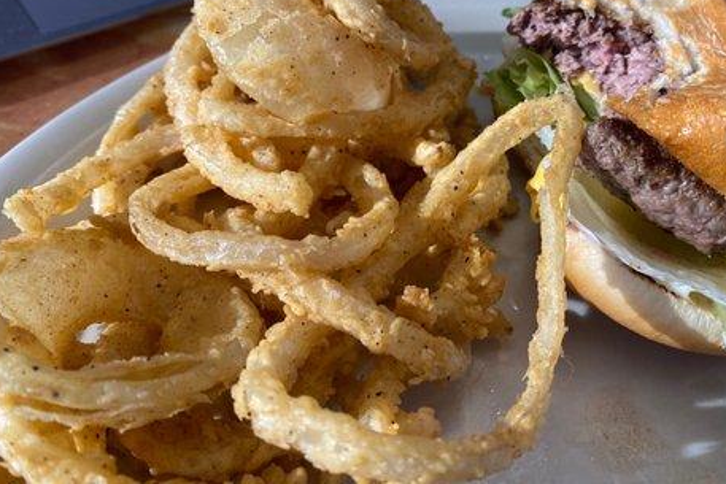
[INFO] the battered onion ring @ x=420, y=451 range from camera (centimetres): 25
